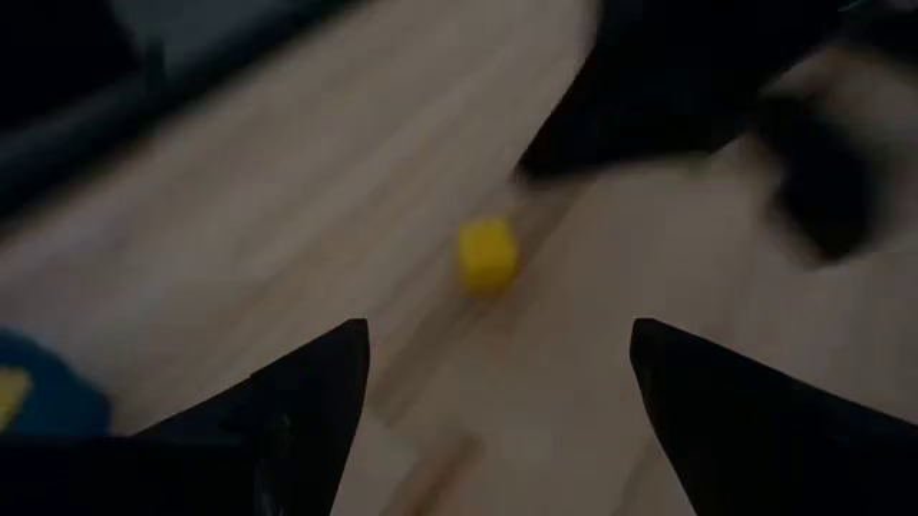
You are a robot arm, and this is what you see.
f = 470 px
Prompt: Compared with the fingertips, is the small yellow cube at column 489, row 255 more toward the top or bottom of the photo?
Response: The small yellow cube at column 489, row 255 is closer to the top edge than the fingertips.

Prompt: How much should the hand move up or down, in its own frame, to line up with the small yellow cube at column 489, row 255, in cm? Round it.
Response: It's 3 centimeters down.

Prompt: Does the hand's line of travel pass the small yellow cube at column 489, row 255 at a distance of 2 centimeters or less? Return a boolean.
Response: False

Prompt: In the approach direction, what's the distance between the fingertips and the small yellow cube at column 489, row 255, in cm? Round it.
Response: Looks like 15 centimeters.

